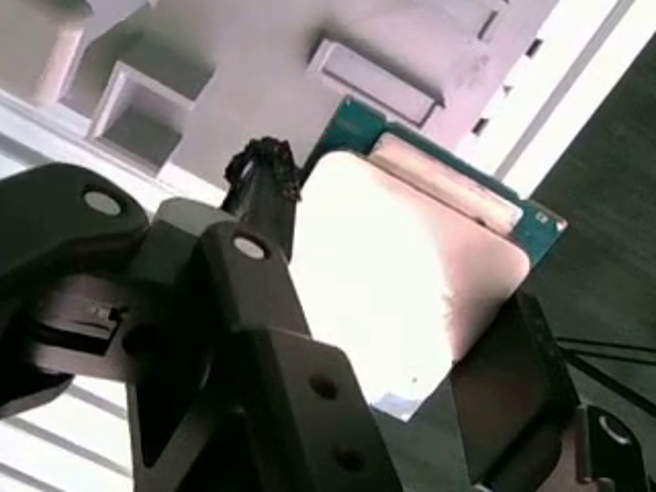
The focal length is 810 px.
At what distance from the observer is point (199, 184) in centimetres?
38.3

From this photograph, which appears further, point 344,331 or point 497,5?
point 497,5

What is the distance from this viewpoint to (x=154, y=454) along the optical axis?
0.349 ft

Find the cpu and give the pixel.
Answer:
(409,266)

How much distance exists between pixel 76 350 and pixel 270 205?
41 mm

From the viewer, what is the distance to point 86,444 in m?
0.46

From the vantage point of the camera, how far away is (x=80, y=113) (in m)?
0.37

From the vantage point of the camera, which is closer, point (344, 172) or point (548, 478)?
point (548, 478)

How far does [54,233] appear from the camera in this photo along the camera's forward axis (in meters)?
0.10

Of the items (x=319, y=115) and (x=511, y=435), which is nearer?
(x=511, y=435)

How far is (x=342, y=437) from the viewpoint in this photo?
3.22 inches

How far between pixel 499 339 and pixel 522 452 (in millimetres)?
25

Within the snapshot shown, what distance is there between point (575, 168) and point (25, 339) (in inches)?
47.77

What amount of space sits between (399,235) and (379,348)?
0.96 inches

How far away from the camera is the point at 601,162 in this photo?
48.36 inches

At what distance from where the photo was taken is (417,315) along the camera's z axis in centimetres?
15.2

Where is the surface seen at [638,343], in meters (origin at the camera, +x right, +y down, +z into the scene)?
(0.532, 0.168, 1.370)

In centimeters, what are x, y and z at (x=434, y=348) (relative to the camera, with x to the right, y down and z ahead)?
(2.1, 2.0, 15.5)
